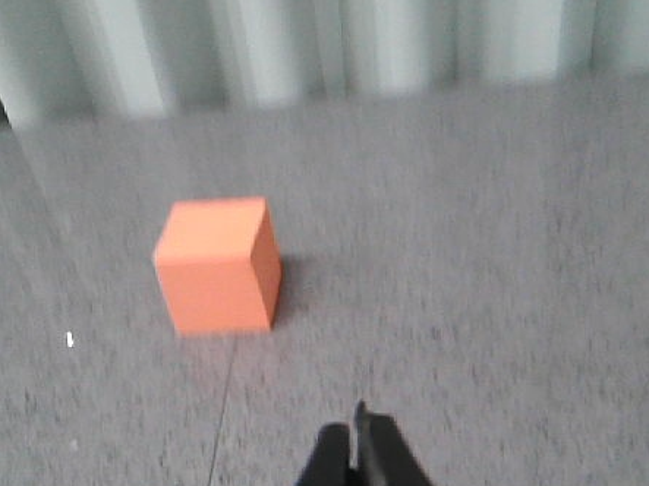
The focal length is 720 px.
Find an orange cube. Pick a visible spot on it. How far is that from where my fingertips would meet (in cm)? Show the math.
Where the fingertips would meet: pixel (364, 473), depth ≈ 11.7 cm
Orange cube: pixel (219, 264), depth ≈ 42.3 cm
Ahead = object depth - fingertip depth = 42.3 - 11.7 = 30.6 cm
Right of the fingertips ≈ -7.7 cm
Down from the fingertips ≈ -3.9 cm
Total distance = √(ahead² + right² + down²) = √(30.6² + (-7.7)² + (-3.9)²) = 31.8 cm
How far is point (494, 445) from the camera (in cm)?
37.0
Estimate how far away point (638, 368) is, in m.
0.402
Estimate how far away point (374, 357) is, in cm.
42.7
